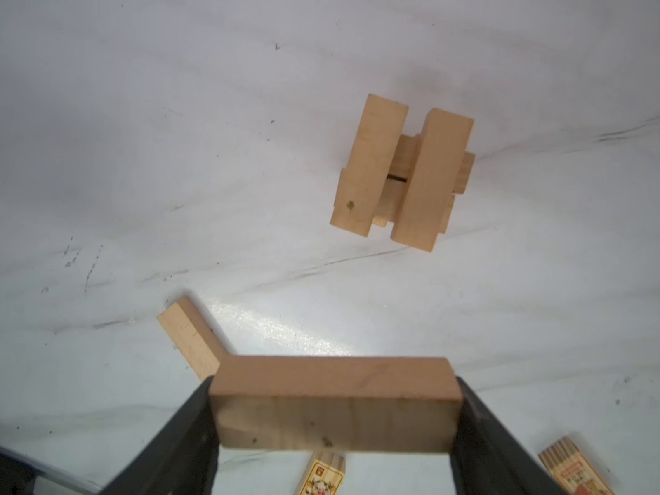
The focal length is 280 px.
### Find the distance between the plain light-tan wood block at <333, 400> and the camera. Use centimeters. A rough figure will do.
I'd say 8cm.

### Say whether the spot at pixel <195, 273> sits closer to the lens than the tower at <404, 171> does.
no

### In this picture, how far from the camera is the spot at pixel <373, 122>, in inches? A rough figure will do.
6in.

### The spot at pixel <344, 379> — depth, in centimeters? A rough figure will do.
Somewhere near 9cm.

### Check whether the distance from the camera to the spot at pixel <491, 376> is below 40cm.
yes

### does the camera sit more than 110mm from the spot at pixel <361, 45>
yes

